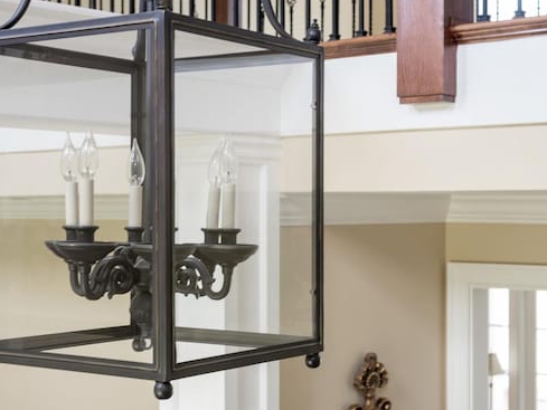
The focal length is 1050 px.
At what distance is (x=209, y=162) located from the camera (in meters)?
1.51

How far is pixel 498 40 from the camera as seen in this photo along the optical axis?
3015 millimetres

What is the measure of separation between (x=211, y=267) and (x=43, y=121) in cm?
32

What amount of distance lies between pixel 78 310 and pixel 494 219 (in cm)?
383

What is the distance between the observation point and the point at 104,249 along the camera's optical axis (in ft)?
4.91

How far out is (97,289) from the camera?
1499 mm

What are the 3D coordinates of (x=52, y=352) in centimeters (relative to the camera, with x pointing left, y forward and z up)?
(33, 157, -22)

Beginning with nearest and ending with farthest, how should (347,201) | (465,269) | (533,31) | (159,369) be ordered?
1. (159,369)
2. (533,31)
3. (347,201)
4. (465,269)

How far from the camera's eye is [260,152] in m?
1.61

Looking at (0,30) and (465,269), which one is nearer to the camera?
(0,30)

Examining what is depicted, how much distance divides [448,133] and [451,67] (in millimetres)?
199

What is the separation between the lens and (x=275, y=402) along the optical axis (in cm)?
394

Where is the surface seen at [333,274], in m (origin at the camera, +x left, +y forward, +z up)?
(-0.26, 4.51, -0.30)

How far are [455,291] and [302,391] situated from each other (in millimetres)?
1242

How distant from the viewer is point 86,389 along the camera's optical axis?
4908mm

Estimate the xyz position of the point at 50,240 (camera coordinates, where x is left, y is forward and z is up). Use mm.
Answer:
(325, 1549, -52)

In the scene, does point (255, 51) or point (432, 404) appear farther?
point (432, 404)

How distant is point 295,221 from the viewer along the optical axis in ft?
5.68

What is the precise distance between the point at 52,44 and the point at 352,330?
3307mm

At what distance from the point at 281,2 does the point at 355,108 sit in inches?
17.0

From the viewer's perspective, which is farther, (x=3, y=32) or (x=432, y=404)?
(x=432, y=404)

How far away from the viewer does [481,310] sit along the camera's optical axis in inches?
208

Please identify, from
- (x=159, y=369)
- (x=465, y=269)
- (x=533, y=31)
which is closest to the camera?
(x=159, y=369)
